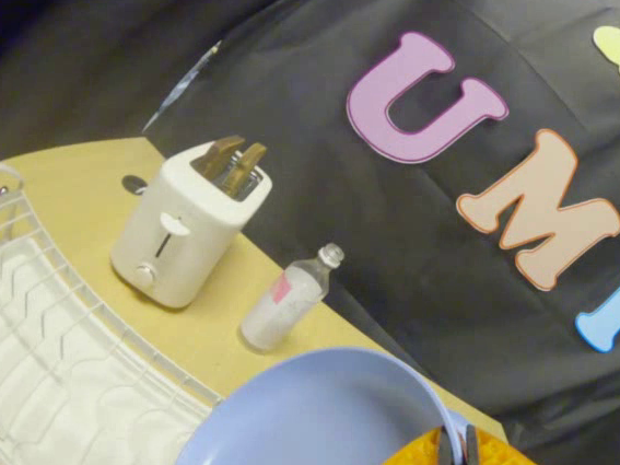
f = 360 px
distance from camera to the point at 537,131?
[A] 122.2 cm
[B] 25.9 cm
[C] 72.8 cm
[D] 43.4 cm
[C]

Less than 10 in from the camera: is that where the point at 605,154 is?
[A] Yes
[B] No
[B]

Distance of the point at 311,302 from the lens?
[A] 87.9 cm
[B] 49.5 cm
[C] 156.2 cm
[B]

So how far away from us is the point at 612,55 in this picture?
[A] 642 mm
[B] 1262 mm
[A]

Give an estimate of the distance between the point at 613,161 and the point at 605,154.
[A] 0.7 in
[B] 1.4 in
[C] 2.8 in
[B]

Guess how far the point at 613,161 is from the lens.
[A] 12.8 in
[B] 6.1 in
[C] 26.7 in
[C]

